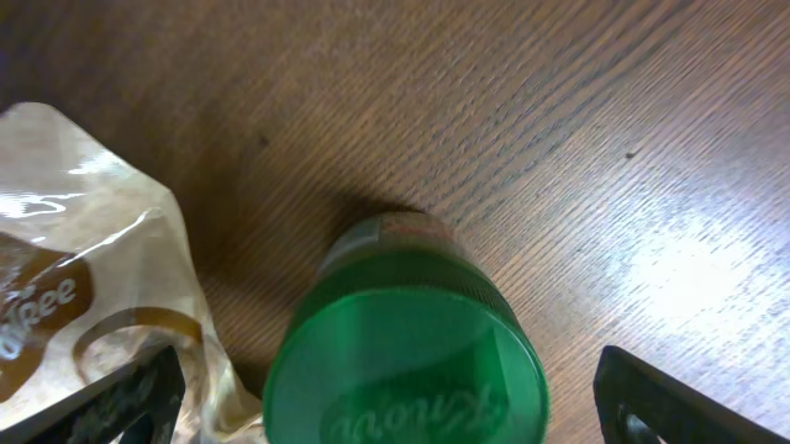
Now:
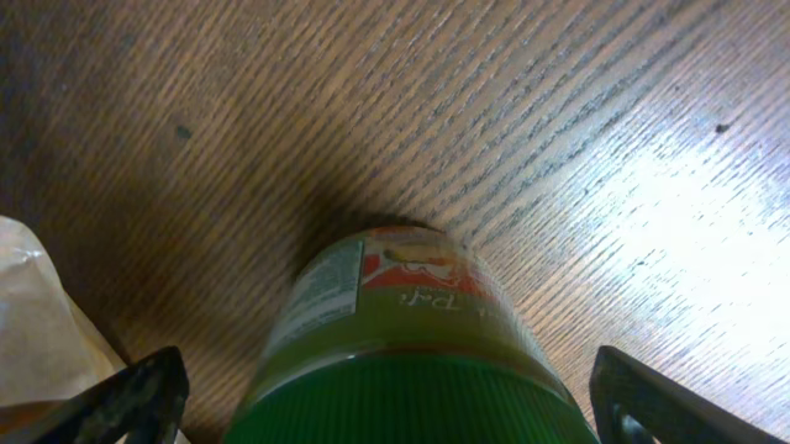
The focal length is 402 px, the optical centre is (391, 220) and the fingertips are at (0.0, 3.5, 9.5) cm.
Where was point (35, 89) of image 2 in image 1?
[170, 110]
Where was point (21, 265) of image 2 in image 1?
[157, 220]
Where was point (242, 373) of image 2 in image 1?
[284, 319]
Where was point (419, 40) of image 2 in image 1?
[424, 88]
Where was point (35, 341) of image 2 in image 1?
[162, 269]
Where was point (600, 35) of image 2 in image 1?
[544, 90]
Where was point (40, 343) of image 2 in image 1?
[164, 271]
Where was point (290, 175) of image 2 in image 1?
[332, 173]
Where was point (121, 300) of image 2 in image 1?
[204, 259]
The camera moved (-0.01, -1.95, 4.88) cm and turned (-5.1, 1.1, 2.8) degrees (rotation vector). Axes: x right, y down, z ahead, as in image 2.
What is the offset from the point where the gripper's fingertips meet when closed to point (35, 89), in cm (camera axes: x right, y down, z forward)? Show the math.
In image 1: (170, 110)
Lens distortion: small
Without the rotation = (170, 110) rotated by (5.1, -1.1, -2.8) degrees = (147, 81)
Parallax in x = 147 - 35 = 112 px
Pixels from centre = 147 - 391 = -244 px
Depth = (focal length · move right - pixels from centre · move ahead) / parallax = (402 · (-0.01) - (-244) · 4.88) / 112 = (-4.02 - (-1190.72)) / 112 = 1186.7 / 112 = 10.6 cm
Right of the camera = (x - centre x) · depth / focal length = (35 - 391) · 10.6 / 402 = -9.4 cm
Down from the camera = (y - centre y) · depth / focal length = (89 - 220) · 10.6 / 402 = -3.5 cm
From the fingertips = (right, down, depth) - fingertips = (-9.4, -3.5, 10.6) - (0.0, 3.5, 9.5) = (-9.4, -7.0, 1.1) cm
Between the fingers? no
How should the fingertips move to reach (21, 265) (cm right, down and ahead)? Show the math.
In image 1: (157, 220)
Lens distortion: small
Without the rotation = (157, 220) rotated by (5.1, -1.1, -2.8) degrees = (145, 196)
Parallax in x = 145 - 21 = 124 px
Pixels from centre = 145 - 391 = -246 px
Depth = (focal length · move right - pixels from centre · move ahead) / parallax = (402 · (-0.01) - (-246) · 4.88) / 124 = (-4.02 - (-1200.48)) / 124 = 1196.46 / 124 = 9.6 cm
Right of the camera = (x - centre x) · depth / focal length = (21 - 391) · 9.6 / 402 = -8.8 cm
Down from the camera = (y - centre y) · depth / focal length = (265 - 220) · 9.6 / 402 = 1.1 cm
From the fingertips = (right, down, depth) - fingertips = (-8.8, 1.1, 9.6) - (0.0, 3.5, 9.5) = (-8.8, -2.4, 0.1) cm
Between the fingers? no
